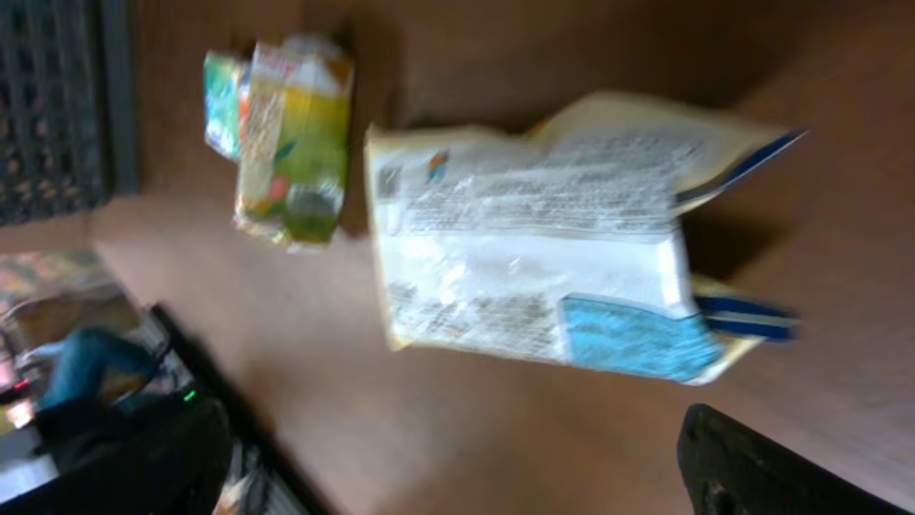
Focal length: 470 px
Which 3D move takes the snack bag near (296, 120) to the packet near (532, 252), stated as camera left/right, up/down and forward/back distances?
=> Right by 129mm / down by 83mm / back by 103mm
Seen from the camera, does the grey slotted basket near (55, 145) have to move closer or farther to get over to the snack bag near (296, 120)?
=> Closer
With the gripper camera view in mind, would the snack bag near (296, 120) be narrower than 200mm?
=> Yes
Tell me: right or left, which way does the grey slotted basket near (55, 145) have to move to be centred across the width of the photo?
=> Right
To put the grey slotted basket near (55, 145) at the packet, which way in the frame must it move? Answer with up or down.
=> Down
